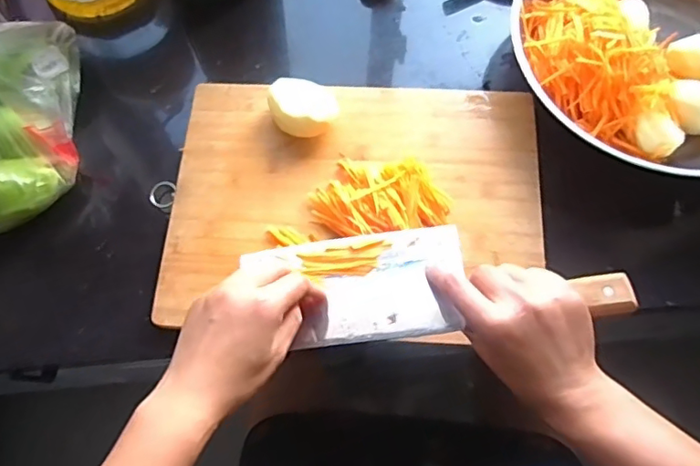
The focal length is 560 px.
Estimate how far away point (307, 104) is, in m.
0.567
